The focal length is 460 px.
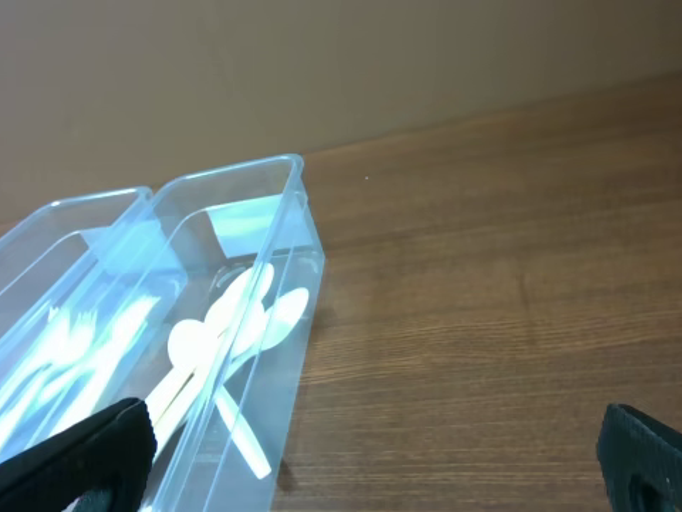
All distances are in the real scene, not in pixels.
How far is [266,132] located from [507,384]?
18.62 inches

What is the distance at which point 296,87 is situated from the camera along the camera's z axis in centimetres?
58.3

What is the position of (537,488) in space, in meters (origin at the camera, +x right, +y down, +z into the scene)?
(0.099, 0.116, 0.223)

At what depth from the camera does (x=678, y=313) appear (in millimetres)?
273

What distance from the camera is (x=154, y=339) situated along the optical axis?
1.332ft

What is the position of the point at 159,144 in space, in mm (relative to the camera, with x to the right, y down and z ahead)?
(-247, -153, 650)

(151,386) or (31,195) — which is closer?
(151,386)

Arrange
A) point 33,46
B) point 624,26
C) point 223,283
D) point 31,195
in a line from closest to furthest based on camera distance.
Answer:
point 223,283 < point 624,26 < point 33,46 < point 31,195

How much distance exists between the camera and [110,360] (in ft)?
1.31

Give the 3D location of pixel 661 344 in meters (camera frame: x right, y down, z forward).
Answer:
(0.192, 0.053, 0.261)

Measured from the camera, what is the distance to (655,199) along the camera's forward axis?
0.36 metres

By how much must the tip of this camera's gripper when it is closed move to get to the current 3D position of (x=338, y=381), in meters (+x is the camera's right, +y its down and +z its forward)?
(-0.008, 0.050, 0.218)

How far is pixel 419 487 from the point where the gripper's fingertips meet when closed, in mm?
175

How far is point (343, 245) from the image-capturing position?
43.8cm

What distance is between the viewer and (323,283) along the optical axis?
0.40 m

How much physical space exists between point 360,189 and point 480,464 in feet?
1.09

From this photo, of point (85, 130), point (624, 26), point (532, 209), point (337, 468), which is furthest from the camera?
point (85, 130)

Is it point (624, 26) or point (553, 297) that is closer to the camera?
point (553, 297)

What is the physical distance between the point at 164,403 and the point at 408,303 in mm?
188

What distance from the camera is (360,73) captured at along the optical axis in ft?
1.85

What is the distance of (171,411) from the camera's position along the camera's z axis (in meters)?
0.32

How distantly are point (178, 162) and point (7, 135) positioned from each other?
0.751ft

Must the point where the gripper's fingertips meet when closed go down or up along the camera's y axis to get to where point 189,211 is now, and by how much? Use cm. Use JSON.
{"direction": "up", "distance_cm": 7.5}

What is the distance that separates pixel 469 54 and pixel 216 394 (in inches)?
19.35

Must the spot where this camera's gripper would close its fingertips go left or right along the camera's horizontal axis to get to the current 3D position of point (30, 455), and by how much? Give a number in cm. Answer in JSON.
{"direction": "left", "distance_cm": 5.3}

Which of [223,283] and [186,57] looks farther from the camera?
[186,57]

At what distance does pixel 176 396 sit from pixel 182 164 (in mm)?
419
